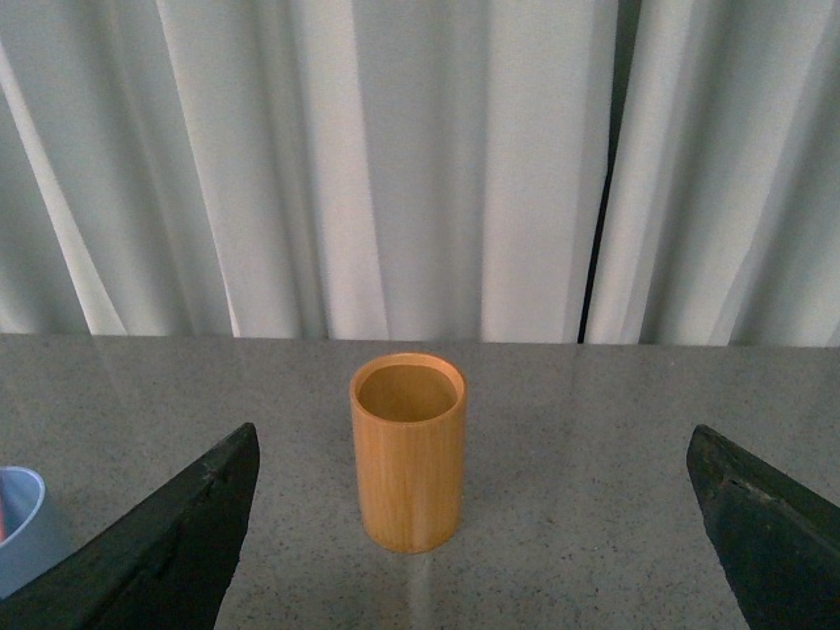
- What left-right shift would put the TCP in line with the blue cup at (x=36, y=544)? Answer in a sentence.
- I need to move sideways to line up with the blue cup at (x=36, y=544), and the move is 23.1 cm to the left.
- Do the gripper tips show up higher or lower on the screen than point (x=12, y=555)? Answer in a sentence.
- The gripper tips are higher in the photo.
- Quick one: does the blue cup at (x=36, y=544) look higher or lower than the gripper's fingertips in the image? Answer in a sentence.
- In the image, the blue cup at (x=36, y=544) appears lower than the gripper's fingertips.
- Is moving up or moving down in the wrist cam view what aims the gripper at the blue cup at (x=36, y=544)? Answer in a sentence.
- Aiming the end effector at the blue cup at (x=36, y=544) requires, in the camera image, a move down.
